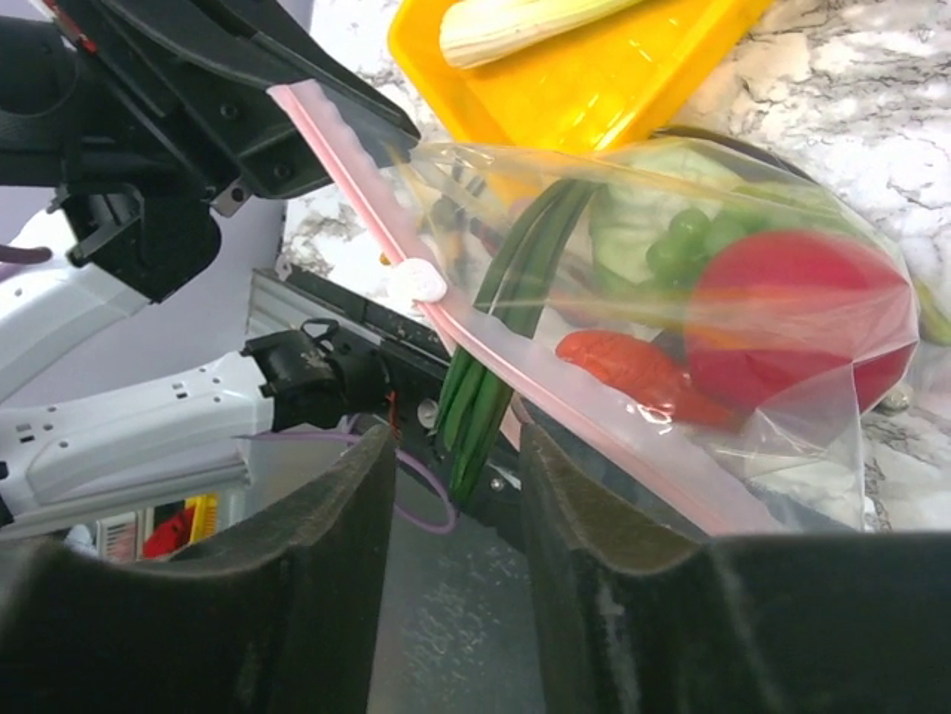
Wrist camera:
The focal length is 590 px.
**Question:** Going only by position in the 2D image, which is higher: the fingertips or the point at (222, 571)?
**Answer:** the fingertips

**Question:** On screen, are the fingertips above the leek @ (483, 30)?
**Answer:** no

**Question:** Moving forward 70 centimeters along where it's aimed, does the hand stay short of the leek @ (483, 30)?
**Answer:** no

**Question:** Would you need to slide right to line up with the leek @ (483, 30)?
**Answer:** yes

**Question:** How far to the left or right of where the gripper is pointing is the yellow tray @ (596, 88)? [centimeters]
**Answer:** right: 9.8 centimeters

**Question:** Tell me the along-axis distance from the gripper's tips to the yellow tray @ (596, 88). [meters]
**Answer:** 0.359 meters

